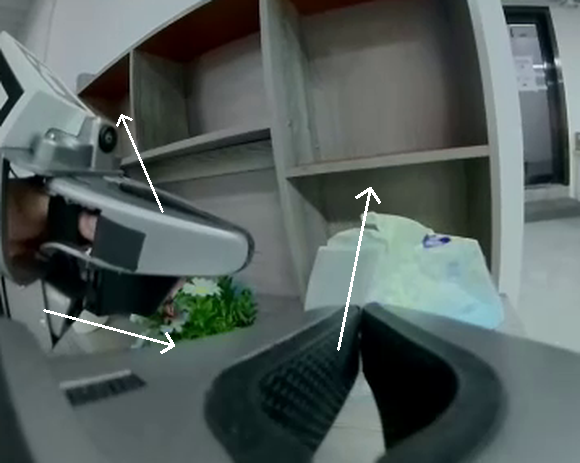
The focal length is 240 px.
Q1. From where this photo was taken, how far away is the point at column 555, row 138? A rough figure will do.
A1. about 1733 mm

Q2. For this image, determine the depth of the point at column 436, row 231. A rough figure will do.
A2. about 353 mm

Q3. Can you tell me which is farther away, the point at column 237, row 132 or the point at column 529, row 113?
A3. the point at column 529, row 113

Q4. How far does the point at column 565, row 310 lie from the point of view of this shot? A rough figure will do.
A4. about 957 mm

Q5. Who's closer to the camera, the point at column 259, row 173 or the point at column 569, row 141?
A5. the point at column 259, row 173

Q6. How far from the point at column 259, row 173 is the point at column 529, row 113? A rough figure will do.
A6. about 3413 mm

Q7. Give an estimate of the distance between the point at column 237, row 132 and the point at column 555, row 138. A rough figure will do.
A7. about 3672 mm

